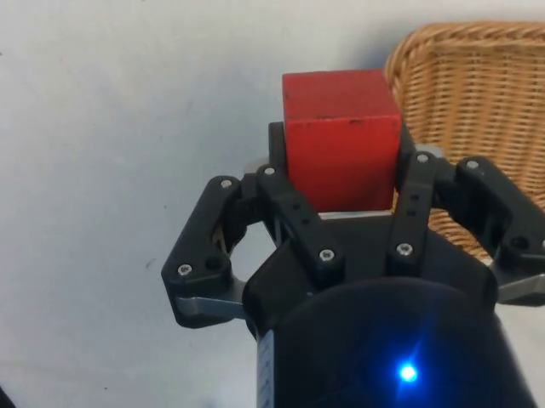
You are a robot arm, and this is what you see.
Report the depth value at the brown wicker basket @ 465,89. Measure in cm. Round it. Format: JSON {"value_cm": 39}
